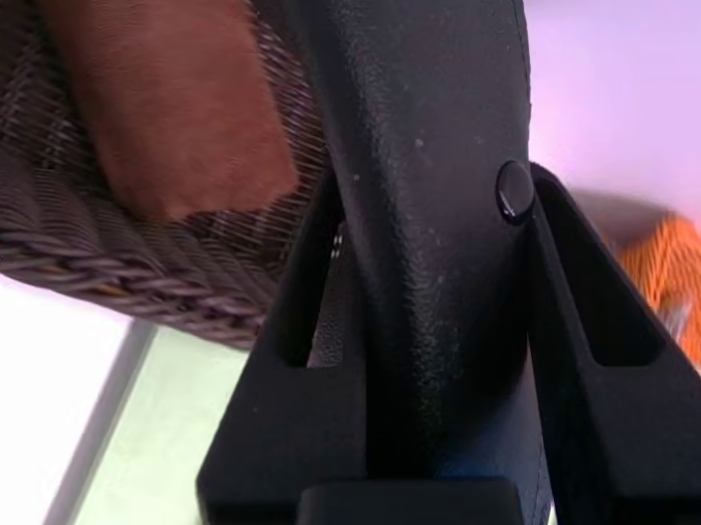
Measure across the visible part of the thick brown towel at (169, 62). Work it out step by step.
Actual span ≈ 7.9 cm
Edges: (76, 99), (252, 30)
Apparent span = sqrt((252 - 76)^2 + (99 - 30)^2) = 189 px
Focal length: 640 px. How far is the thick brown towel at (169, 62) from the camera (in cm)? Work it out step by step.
Distance from the camera = focal length * actual span / apparent span = 640 * 7.9 / 189 = 26.8 cm
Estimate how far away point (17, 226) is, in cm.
19.2
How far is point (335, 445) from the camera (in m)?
0.073
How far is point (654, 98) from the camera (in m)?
0.366
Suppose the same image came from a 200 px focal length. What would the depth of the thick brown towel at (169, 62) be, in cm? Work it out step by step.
Distance from the camera = focal length * actual span / apparent span = 200 * 7.9 / 189 = 8.4 cm
